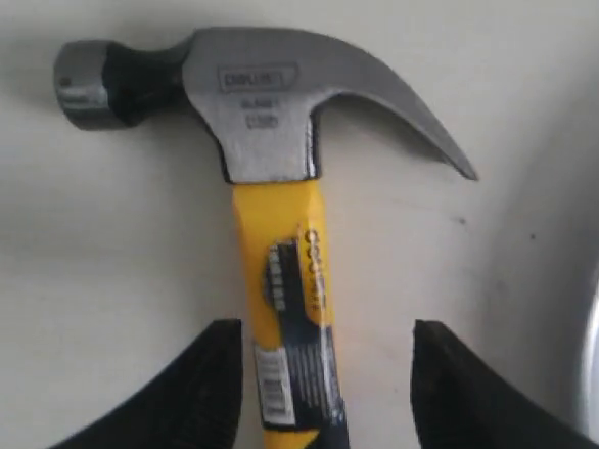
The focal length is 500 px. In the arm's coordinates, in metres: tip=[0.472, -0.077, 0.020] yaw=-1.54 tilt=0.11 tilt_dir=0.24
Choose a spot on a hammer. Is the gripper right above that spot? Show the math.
Hammer: pixel (256, 84)
Where the gripper would land: (332, 315)
Offset right in the image ~ -0.020 m
Offset up in the image ~ 0.064 m
Image right, in the arm's axes = (cos(yaw), sin(yaw)) = (cos(-1.54), sin(-1.54)) = (0.031, -1.000)
Image up, in the arm's axes = (-sin(yaw), cos(yaw)) = (1.000, 0.031)
Move = offset right * image right + offset up * image up = -0.020 * (0.031, -1.000) + 0.064 * (1.000, 0.031) = (0.063, 0.022) m
Target = tip + move = (0.472, -0.077) + (0.063, 0.022) = (0.535, -0.055) m
Length of the move = sqrt(0.063**2 + 0.022**2) = 0.067 m
Lined up (within 0.02 m)? 0.067 >= 0.02, so no
